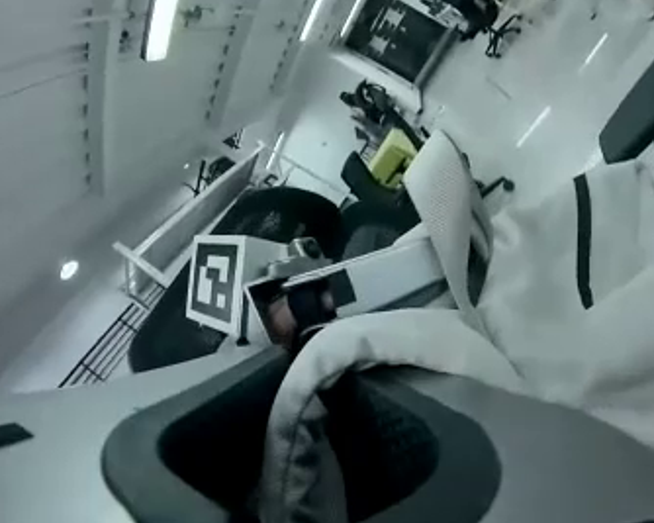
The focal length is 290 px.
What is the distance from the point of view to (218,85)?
11.038 feet

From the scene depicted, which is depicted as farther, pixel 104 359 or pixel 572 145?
pixel 104 359

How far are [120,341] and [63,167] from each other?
21.801 ft

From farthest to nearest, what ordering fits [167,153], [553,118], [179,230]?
[167,153], [179,230], [553,118]

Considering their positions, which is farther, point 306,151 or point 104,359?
point 104,359

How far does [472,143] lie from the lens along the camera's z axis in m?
2.664

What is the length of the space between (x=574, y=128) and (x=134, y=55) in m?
3.288

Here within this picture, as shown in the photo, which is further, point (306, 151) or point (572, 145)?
point (306, 151)

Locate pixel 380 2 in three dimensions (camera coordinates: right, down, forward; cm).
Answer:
(110.8, -476.8, 422.0)

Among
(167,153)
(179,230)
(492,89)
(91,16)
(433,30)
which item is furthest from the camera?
(433,30)

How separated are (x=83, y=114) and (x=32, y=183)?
2.271ft

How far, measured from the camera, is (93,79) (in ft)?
4.982

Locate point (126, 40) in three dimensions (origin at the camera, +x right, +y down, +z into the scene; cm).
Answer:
(-158.9, -168.3, 161.0)

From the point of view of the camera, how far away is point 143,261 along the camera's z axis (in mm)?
1777

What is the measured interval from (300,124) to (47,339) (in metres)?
8.002

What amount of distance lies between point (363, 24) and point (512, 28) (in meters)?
3.111

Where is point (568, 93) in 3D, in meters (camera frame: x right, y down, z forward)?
(1.636, -1.027, 1.457)

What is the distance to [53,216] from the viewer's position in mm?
2077

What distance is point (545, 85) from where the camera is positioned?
1.752 meters

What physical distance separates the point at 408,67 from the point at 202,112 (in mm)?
4075

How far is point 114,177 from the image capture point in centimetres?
262.2

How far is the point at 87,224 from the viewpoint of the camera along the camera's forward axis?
7.434 ft

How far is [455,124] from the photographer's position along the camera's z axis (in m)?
3.380
